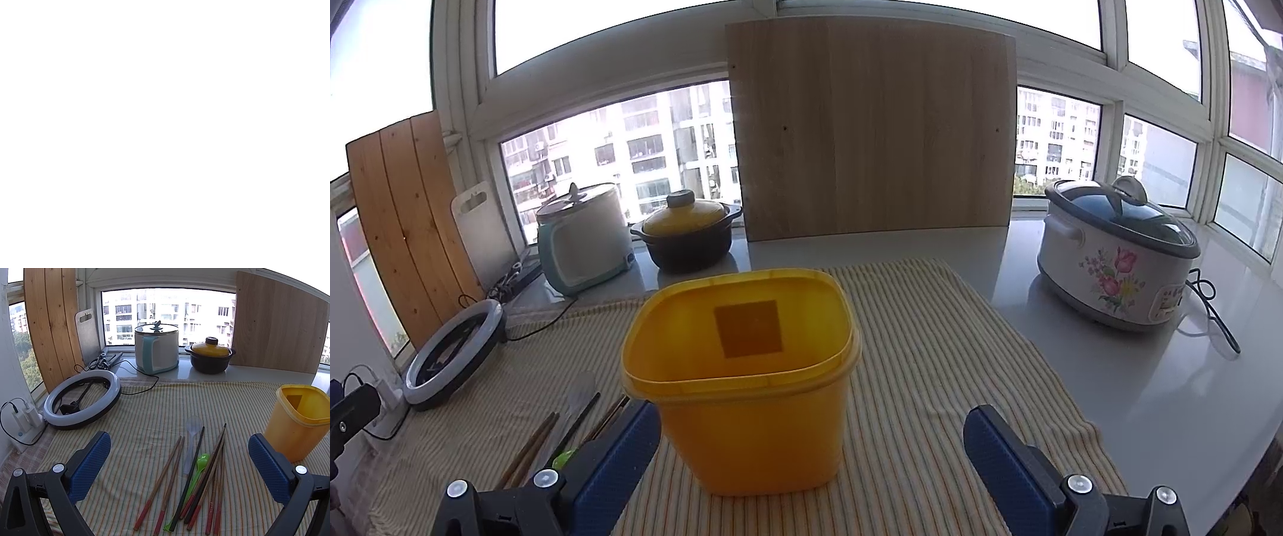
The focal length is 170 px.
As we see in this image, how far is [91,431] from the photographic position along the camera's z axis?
1.189 ft

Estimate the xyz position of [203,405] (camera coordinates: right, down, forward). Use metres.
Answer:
(0.106, 0.010, 0.450)

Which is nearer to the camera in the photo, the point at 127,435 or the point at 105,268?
the point at 127,435

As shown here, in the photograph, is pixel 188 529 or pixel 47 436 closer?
pixel 188 529

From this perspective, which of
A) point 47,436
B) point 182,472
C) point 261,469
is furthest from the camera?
point 47,436

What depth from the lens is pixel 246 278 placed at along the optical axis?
46.0cm

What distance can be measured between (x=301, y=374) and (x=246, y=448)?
0.630m

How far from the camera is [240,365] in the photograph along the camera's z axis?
0.669 meters

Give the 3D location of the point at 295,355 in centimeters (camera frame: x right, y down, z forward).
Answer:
(62.2, -21.1, 59.8)

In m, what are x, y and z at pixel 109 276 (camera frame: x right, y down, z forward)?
(-0.246, -0.514, 0.524)

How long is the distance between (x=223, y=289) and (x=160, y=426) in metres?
0.597

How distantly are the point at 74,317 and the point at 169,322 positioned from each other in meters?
0.421

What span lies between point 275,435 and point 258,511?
0.489 ft

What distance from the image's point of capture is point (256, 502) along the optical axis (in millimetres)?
223

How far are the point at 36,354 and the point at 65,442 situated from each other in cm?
27.5

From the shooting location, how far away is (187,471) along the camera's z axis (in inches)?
11.43

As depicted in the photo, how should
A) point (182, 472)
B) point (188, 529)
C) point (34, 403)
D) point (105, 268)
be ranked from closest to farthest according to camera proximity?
point (188, 529)
point (182, 472)
point (34, 403)
point (105, 268)

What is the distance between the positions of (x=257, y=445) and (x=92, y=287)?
80.5 cm

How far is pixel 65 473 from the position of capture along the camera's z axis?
0.067m

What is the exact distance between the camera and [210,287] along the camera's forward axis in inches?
21.35

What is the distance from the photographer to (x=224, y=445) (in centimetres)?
33.9

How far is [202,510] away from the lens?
0.752ft

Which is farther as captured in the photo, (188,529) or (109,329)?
(109,329)
